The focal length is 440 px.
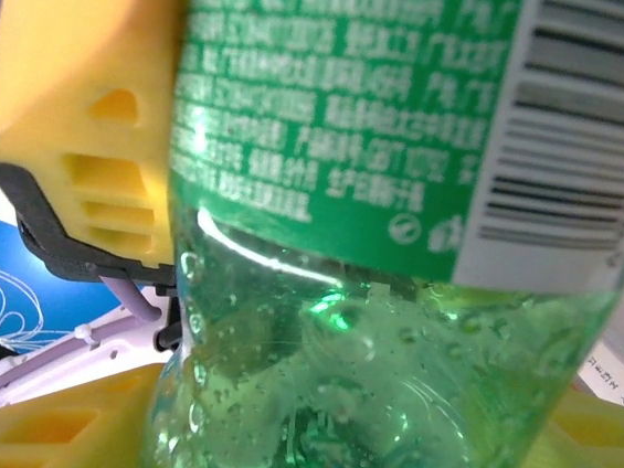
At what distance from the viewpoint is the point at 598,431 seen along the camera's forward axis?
0.07 meters

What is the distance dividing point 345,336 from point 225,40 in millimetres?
32

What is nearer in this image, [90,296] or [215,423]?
[215,423]

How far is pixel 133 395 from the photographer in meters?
0.07

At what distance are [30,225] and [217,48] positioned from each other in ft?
0.17

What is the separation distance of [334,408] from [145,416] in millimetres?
38

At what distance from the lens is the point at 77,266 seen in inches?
3.48

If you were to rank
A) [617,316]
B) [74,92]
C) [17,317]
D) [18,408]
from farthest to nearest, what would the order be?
[17,317] > [617,316] > [18,408] > [74,92]

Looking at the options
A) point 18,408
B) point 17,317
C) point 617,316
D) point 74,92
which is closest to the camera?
point 74,92

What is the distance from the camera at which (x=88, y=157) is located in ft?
0.18

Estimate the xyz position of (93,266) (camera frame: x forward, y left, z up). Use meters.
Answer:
(0.087, 0.044, -0.007)

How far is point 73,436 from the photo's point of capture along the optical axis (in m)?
0.07

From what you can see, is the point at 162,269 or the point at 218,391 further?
the point at 162,269

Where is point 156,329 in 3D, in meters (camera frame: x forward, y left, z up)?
(0.246, 0.088, -0.054)

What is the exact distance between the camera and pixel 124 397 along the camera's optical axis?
0.07 metres

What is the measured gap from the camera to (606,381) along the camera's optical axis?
35.4 centimetres

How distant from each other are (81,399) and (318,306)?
52mm

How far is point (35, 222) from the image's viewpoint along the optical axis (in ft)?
0.23

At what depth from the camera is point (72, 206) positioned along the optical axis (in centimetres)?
6.4

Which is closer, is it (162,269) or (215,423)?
(215,423)

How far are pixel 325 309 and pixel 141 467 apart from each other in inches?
1.93

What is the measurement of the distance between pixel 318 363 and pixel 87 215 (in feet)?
0.14

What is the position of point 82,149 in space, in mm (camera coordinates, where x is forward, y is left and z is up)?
(49, 26, 10)
